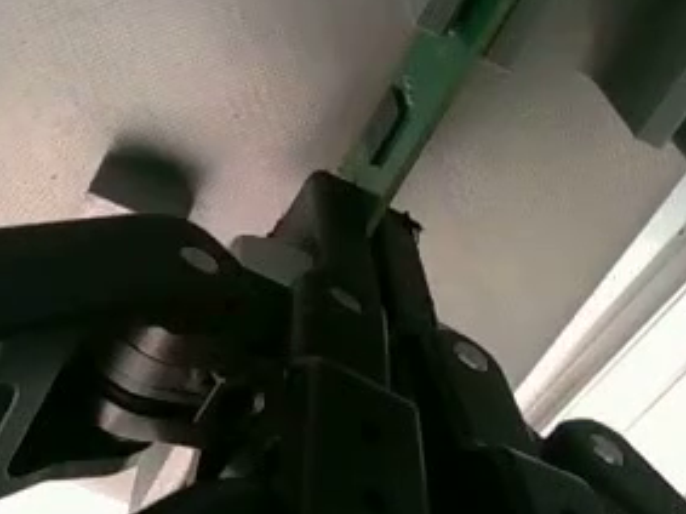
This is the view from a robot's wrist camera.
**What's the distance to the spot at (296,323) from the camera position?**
About 11.3 centimetres from the camera.

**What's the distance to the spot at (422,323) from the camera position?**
About 13.3 centimetres from the camera.

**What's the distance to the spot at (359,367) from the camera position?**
About 11.0 centimetres from the camera.

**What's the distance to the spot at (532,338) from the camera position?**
About 18.4 centimetres from the camera.

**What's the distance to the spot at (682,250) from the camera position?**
About 18.2 centimetres from the camera.

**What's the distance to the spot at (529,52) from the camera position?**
About 15.5 centimetres from the camera.

